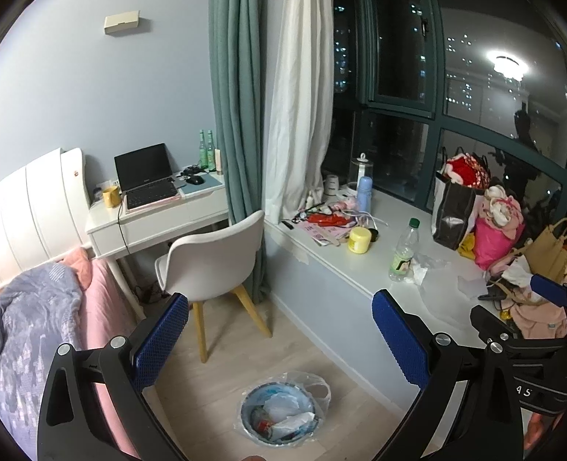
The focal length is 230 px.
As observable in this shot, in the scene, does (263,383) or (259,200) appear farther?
(259,200)

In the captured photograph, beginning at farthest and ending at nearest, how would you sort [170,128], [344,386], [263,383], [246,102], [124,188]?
[170,128], [124,188], [344,386], [246,102], [263,383]

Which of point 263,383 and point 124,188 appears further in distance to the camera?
point 124,188

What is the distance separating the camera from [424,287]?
64.1 centimetres

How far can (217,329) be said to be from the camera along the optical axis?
115.6cm

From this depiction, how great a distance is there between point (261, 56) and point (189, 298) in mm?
988

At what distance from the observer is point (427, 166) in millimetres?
1022

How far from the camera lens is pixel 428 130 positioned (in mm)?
929

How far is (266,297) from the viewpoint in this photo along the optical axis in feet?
4.511

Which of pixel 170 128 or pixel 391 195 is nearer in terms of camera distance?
pixel 170 128

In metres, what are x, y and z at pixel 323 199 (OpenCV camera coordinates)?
(0.217, -0.169, 1.199)

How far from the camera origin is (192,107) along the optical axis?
1.107 m

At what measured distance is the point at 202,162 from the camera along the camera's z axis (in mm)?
1216

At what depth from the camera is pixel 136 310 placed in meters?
0.983

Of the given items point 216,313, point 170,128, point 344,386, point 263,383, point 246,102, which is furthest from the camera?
point 216,313

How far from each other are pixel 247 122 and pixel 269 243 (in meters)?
0.610

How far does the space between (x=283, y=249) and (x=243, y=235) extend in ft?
1.385

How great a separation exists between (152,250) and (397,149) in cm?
168.6

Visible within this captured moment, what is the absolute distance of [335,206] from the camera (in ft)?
3.399

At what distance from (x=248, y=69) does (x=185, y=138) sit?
67.7 centimetres

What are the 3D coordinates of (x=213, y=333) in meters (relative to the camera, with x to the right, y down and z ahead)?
(-0.391, 0.578, 1.125)

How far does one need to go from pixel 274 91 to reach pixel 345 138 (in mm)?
720

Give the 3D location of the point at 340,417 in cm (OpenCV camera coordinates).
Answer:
(25.9, 83.8, 72.5)
